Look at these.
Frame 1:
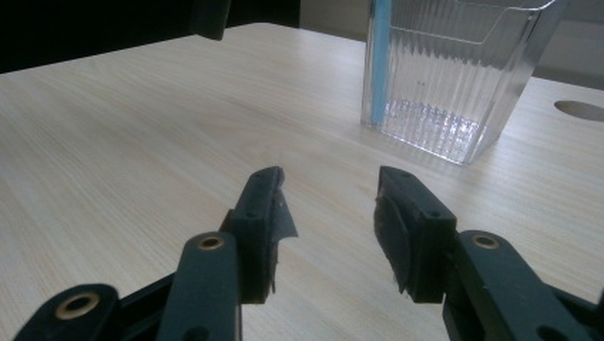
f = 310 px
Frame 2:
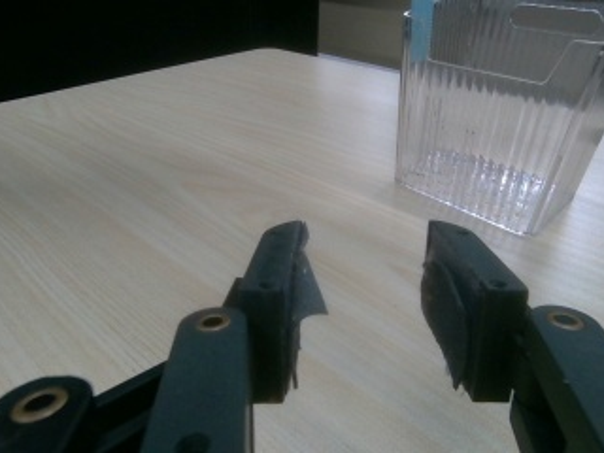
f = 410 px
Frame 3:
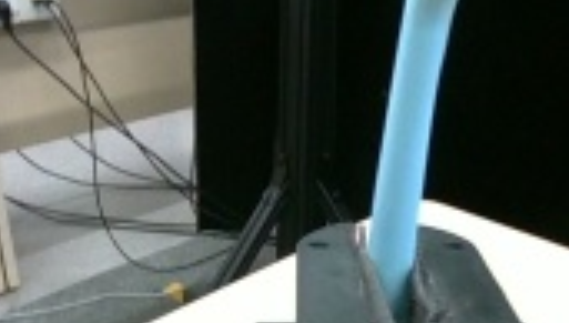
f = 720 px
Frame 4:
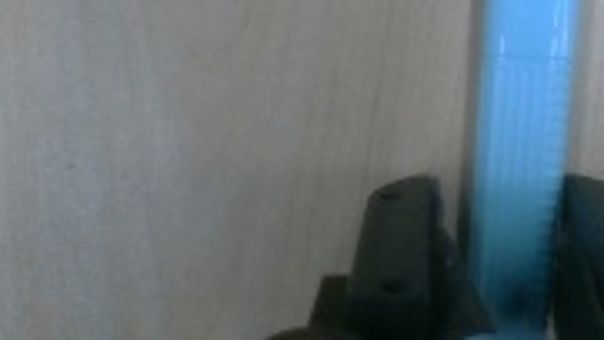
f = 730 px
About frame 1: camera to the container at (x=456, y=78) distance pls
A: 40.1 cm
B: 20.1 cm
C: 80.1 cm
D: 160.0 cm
B

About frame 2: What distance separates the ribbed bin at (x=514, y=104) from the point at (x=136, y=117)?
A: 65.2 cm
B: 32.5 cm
B

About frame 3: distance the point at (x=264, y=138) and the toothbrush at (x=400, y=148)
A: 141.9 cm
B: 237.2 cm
A

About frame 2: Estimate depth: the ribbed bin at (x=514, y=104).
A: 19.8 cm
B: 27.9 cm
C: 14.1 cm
A

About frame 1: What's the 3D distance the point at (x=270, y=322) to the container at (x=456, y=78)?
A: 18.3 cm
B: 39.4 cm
A

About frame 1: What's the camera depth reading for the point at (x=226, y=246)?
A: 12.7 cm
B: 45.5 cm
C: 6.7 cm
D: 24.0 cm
C

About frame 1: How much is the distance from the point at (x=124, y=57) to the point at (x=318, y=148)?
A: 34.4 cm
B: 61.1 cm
A

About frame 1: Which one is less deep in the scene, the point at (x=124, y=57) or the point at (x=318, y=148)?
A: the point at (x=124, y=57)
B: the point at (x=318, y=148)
B

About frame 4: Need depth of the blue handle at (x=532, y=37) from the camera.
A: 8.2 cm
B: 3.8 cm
A

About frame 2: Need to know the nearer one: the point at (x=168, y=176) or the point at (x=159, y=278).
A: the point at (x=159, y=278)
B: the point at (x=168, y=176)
A

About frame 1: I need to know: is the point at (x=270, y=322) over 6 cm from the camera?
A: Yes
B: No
A

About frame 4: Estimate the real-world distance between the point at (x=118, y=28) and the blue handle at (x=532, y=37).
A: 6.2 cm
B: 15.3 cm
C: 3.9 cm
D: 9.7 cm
A

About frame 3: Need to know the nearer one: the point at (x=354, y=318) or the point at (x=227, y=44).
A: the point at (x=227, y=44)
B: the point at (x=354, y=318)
B

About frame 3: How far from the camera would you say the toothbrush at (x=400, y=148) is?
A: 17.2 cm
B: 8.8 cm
B

